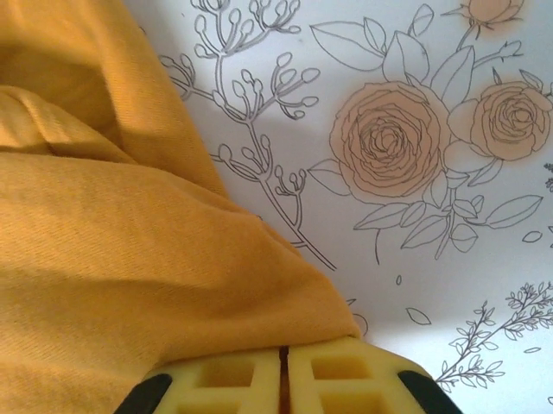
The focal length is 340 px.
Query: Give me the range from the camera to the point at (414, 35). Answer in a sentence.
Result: The camera is 10.9cm from the point at (414, 35).
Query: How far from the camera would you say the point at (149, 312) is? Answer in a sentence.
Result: Its depth is about 7.2cm.
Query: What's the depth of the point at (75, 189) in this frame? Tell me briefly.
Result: Approximately 7.5cm.
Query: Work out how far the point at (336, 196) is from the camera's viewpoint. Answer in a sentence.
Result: It's about 11.3cm away.
